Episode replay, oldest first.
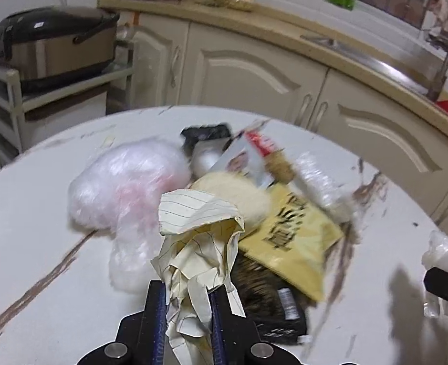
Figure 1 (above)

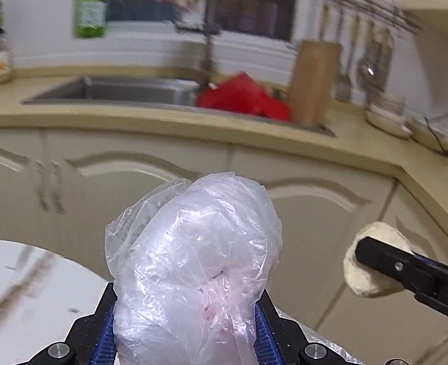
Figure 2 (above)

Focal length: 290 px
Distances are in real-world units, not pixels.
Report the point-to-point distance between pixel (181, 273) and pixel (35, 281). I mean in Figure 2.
Pixel (181, 273) and pixel (35, 281) are 30 cm apart.
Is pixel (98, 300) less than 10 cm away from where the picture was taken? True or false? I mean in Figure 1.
False.
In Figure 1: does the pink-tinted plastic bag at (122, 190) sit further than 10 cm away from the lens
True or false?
True.
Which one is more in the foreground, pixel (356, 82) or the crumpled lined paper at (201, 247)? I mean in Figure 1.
Comparing pixel (356, 82) with the crumpled lined paper at (201, 247), the nearer to the camera is the crumpled lined paper at (201, 247).
